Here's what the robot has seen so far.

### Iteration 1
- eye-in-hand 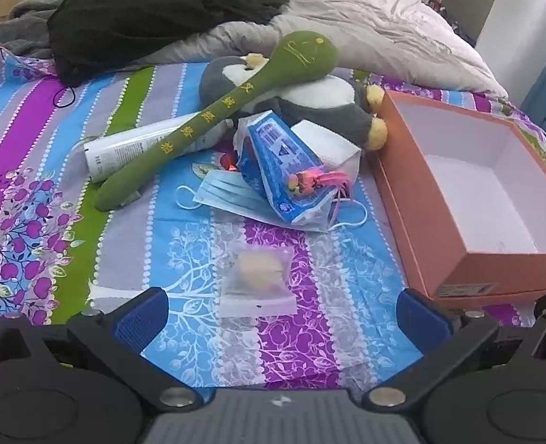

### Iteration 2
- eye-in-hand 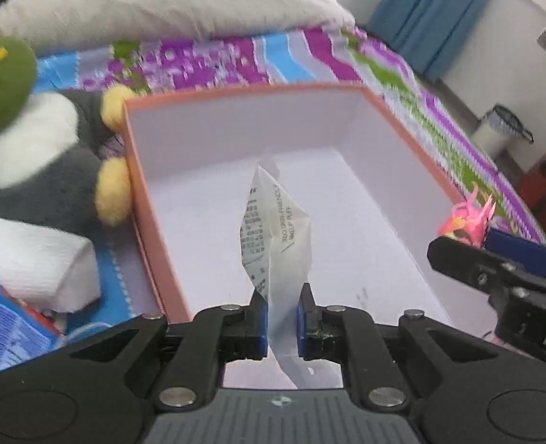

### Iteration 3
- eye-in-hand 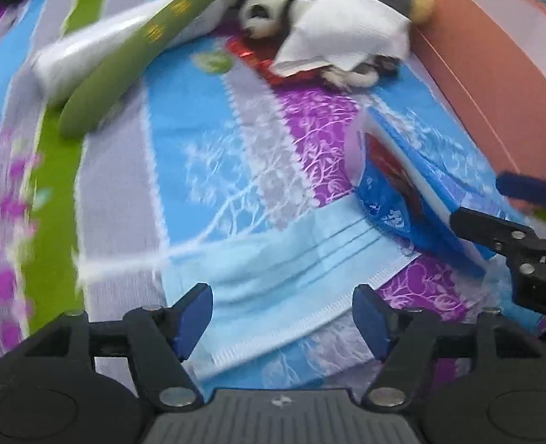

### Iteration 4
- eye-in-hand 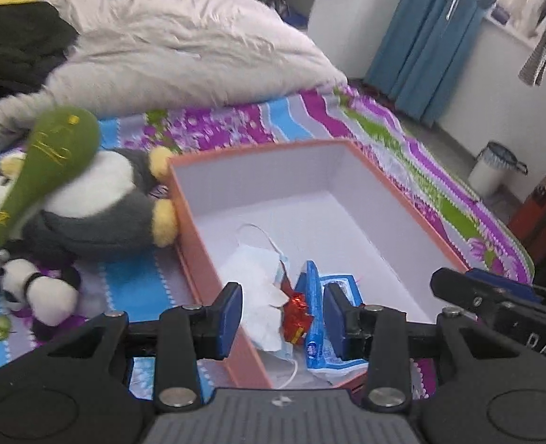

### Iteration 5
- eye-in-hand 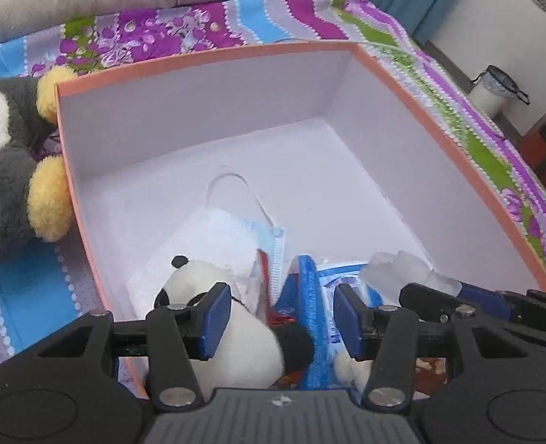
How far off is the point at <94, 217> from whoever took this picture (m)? 0.294
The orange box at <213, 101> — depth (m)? 0.319
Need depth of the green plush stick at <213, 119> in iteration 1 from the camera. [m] 0.481
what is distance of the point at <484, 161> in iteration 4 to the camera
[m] 1.828
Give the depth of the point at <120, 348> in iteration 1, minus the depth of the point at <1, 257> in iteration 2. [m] -0.151
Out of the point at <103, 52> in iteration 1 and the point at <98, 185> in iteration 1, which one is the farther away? point at <103, 52> in iteration 1
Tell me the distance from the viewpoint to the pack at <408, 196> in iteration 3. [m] 0.234
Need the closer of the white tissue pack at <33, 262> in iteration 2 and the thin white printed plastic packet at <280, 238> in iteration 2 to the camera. thin white printed plastic packet
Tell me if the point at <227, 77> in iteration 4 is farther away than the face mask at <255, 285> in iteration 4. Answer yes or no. yes
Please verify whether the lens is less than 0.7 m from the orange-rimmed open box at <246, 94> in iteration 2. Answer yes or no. yes
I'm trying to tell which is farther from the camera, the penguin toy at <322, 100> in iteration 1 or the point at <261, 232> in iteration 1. penguin toy at <322, 100> in iteration 1
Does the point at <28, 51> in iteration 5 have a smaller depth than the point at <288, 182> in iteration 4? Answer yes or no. yes
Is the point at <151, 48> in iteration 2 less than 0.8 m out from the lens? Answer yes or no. yes
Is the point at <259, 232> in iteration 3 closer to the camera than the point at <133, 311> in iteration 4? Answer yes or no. yes
